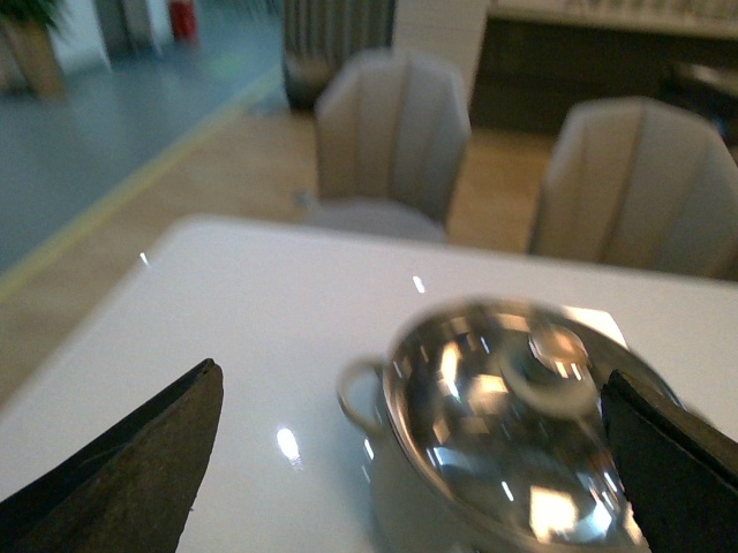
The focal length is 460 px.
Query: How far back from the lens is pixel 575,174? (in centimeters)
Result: roughly 111.0 centimeters
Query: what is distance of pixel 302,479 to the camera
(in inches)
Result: roughly 17.5 inches
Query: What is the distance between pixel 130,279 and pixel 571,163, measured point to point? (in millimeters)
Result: roughly 970 millimeters
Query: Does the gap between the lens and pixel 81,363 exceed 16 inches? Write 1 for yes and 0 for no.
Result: 1
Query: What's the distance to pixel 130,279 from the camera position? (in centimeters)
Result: roughly 68.2 centimeters
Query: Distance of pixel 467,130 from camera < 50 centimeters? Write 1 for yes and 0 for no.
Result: 0
